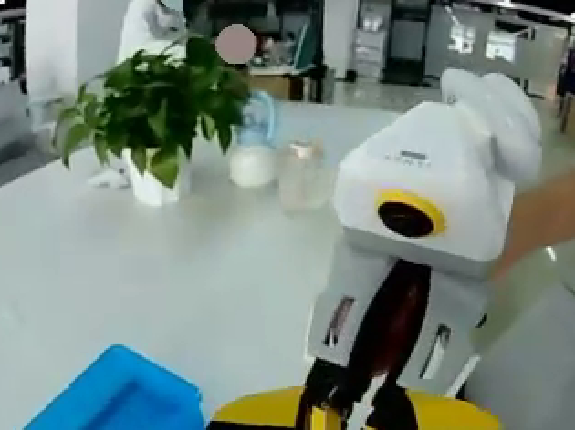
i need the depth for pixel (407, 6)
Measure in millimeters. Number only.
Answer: 4878
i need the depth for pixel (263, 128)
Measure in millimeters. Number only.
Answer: 808
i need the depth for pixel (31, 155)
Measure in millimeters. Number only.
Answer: 2059
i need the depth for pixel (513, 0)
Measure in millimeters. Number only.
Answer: 4219
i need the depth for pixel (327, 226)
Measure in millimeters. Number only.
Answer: 707
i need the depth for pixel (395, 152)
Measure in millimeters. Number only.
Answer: 135
